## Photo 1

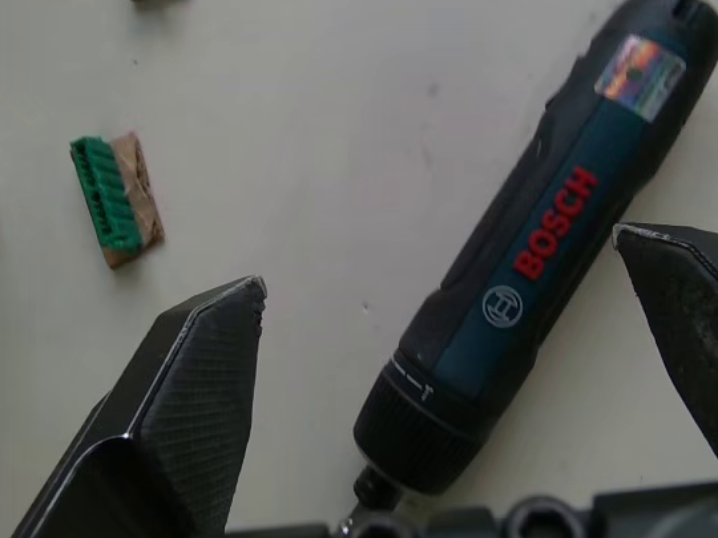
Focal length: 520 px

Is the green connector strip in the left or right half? left
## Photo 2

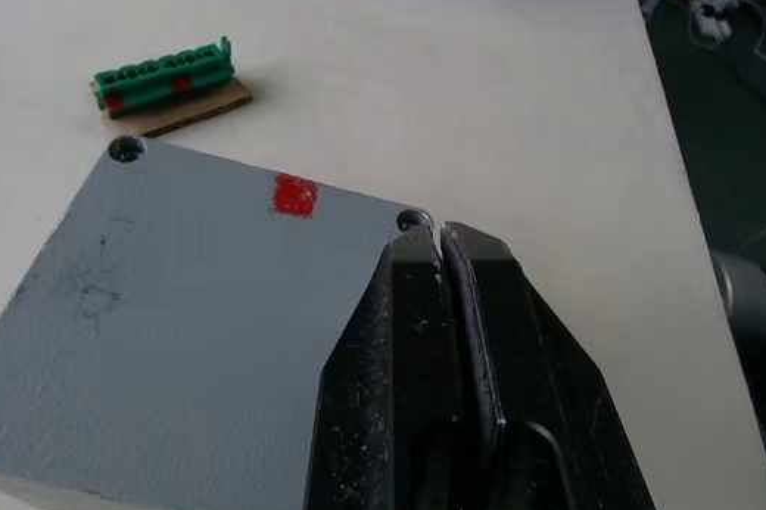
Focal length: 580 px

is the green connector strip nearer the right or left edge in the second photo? left
